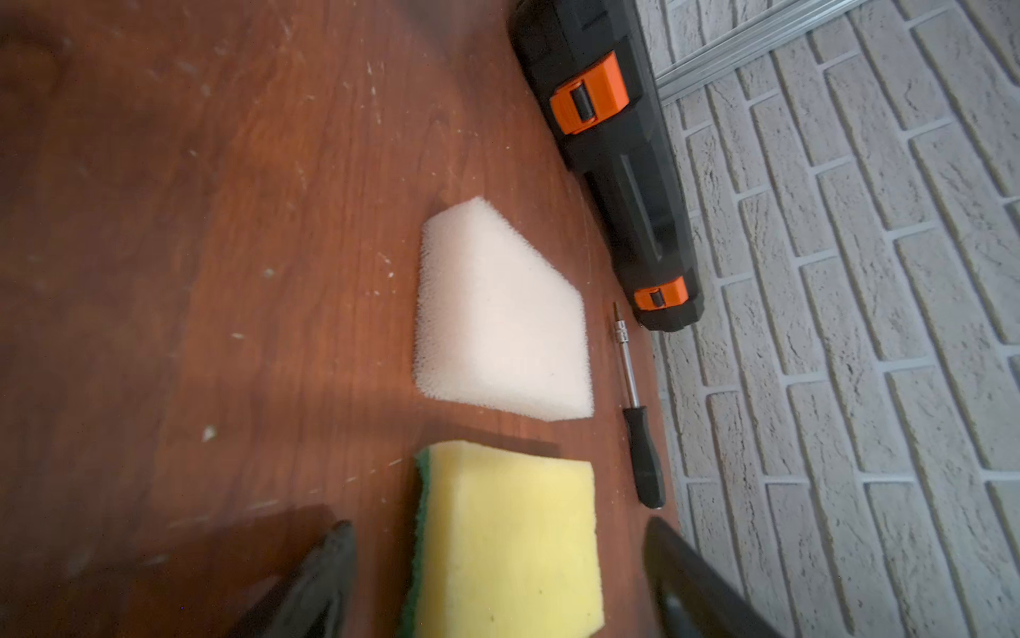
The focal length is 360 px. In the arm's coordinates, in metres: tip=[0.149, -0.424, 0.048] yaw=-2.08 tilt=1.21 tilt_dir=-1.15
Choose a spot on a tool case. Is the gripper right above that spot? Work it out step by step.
Tool case: at (579, 41)
Spot straight below the gripper: (467, 529)
Offset right in the image: about 0.078 m
Offset up in the image: about 0.282 m
Image right, in the arm's axes = (cos(yaw), sin(yaw)) = (cos(-2.08), sin(-2.08)) = (-0.487, -0.873)
Image up, in the arm's axes = (-sin(yaw), cos(yaw)) = (0.873, -0.487)
Move = offset right * image right + offset up * image up = 0.078 * (-0.487, -0.873) + 0.282 * (0.873, -0.487) = (0.208, -0.205) m
Goal = tip + move = (0.149, -0.424) + (0.208, -0.205) = (0.357, -0.629) m
Length of the move = sqrt(0.208^2 + (-0.205)^2) = 0.292 m
Lined up (within 0.02 m)? 0.292 >= 0.02, so no
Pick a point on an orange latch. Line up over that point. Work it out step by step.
Orange latch: at (593, 96)
Spot straight below the gripper: (467, 529)
Offset right in the image: about 0.112 m
Offset up in the image: about 0.269 m
Image right, in the arm's axes = (cos(yaw), sin(yaw)) = (cos(-2.08), sin(-2.08)) = (-0.487, -0.873)
Image up, in the arm's axes = (-sin(yaw), cos(yaw)) = (0.873, -0.487)
Move = offset right * image right + offset up * image up = 0.112 * (-0.487, -0.873) + 0.269 * (0.873, -0.487) = (0.180, -0.229) m
Goal = tip + move = (0.149, -0.424) + (0.180, -0.229) = (0.329, -0.653) m
Length of the move = sqrt(0.180^2 + (-0.229)^2) = 0.291 m
Lined up before the move (within 0.02 m)? 0.291 >= 0.02, so no
